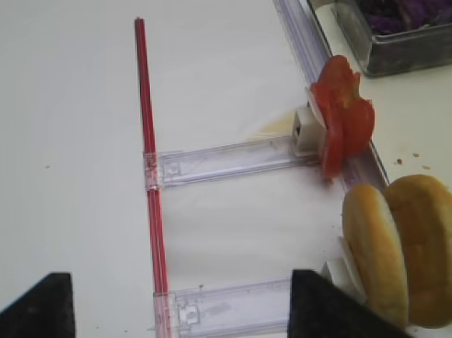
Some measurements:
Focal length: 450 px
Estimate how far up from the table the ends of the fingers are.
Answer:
0.211 m
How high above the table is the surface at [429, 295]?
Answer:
0.064 m
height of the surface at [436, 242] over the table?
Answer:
0.087 m
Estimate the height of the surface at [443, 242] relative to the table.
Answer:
0.093 m
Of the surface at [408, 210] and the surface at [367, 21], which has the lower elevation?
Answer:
the surface at [367, 21]
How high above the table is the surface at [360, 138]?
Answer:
0.046 m
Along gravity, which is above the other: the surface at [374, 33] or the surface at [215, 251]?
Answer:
the surface at [374, 33]
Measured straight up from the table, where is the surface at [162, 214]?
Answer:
0.000 m
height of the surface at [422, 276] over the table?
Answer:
0.064 m
